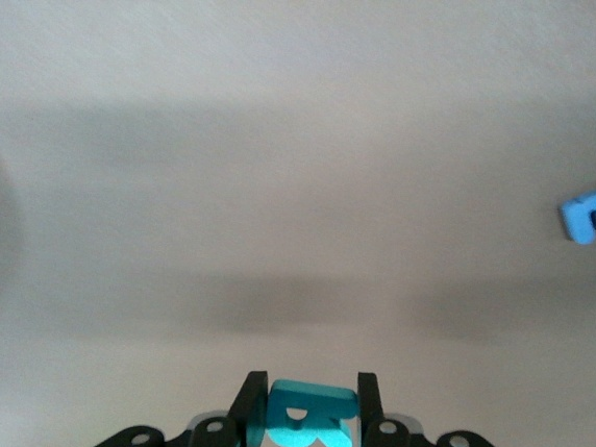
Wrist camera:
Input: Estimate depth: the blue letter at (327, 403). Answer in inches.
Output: 5.6 inches
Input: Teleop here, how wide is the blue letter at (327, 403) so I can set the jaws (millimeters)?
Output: 28 millimeters
